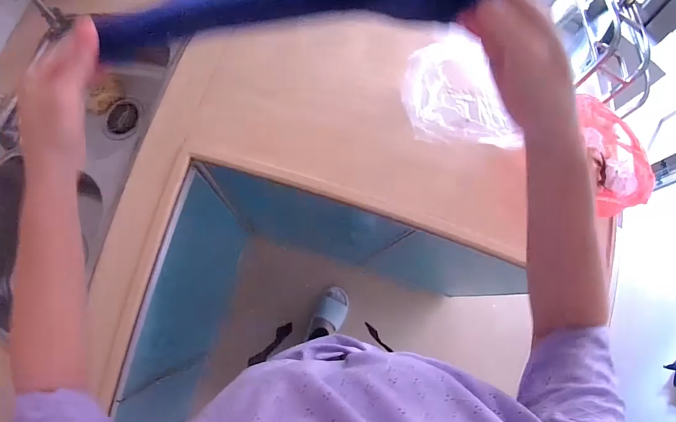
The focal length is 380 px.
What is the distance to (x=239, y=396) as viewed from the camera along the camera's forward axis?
0.283 m

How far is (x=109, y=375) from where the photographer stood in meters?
0.483

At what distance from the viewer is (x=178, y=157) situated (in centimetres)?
56.1

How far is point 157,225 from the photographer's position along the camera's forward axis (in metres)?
0.533

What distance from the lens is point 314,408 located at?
10.05 inches

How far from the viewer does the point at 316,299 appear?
1226mm

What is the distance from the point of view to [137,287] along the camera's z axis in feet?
1.678

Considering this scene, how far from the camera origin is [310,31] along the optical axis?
663mm

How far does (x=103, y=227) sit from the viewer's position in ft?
1.746

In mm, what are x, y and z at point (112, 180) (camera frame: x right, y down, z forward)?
(-365, -58, 551)
